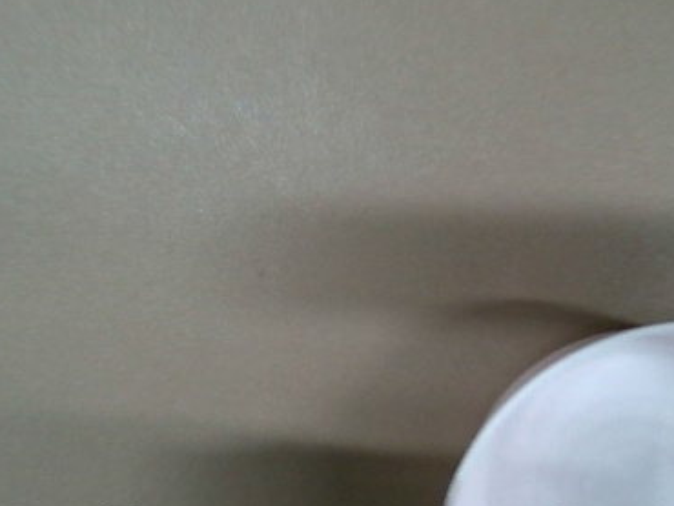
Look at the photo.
- What's the depth of the spot at 633,490 in this frame?
- ~19.9 cm
- What's the depth of the spot at 520,222 in this frame?
- ~20.3 cm
- What's the depth of the spot at 660,333 in this frame?
- ~18.7 cm
- What's the depth of the spot at 288,406 in this frame?
- ~21.5 cm
- What's the depth of the spot at 432,483 in this frame?
- ~21.4 cm
- What's the depth of the spot at 627,59 in this frame?
- ~19.6 cm
- Depth reading at the spot at 616,60?
- ~19.6 cm
- Judging from the image, how far is the spot at 633,490 from the spot at 660,333?
- ~5.0 cm
